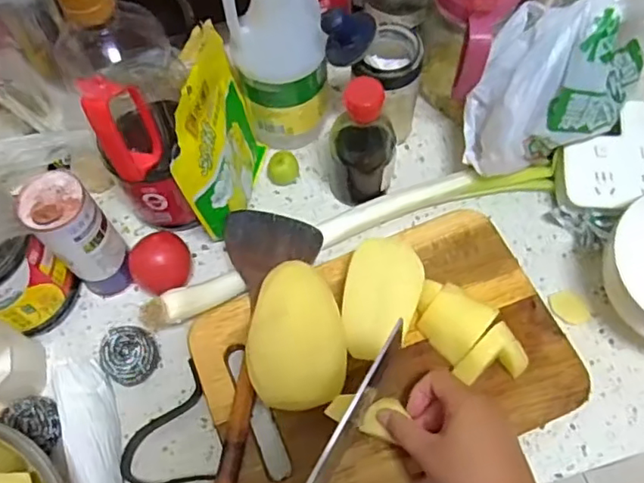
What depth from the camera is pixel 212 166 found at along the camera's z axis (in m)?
0.495

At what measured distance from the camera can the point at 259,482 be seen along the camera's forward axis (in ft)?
1.493

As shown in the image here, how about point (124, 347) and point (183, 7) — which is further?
point (183, 7)

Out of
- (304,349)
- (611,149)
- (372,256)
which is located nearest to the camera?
(304,349)

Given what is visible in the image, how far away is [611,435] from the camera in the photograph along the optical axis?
0.487 metres

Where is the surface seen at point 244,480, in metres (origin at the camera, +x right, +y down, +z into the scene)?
(-0.063, 0.191, 0.453)

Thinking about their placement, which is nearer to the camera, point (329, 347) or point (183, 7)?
point (329, 347)

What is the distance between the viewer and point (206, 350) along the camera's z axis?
0.503 meters

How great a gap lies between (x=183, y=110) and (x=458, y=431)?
12.39 inches

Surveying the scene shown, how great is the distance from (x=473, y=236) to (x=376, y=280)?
114 mm

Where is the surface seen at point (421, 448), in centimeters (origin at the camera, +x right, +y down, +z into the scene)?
(6.9, 14.4, 40.1)

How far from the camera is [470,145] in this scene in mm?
554

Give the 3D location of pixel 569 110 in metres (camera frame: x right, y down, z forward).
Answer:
(0.214, -0.113, 0.518)

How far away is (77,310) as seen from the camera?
542 millimetres

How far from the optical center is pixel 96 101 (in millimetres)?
420

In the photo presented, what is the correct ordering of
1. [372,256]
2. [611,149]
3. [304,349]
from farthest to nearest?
[611,149], [372,256], [304,349]

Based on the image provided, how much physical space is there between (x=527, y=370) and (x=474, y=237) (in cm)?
12.8

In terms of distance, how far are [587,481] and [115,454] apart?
3.604 ft

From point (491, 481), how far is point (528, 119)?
1.009 ft

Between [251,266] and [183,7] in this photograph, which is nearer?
[251,266]

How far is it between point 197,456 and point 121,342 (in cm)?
11.8

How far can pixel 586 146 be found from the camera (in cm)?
56.2

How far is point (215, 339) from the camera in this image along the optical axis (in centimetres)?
50.7
